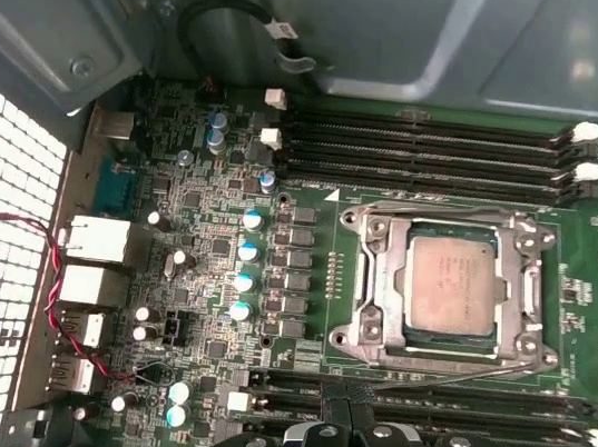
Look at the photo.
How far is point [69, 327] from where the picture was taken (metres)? 0.182 metres
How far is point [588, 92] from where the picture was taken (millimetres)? 197 millimetres
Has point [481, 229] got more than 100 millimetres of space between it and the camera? yes
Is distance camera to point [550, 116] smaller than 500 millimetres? yes
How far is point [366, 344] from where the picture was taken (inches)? 7.4 inches
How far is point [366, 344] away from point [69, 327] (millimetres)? 124 millimetres
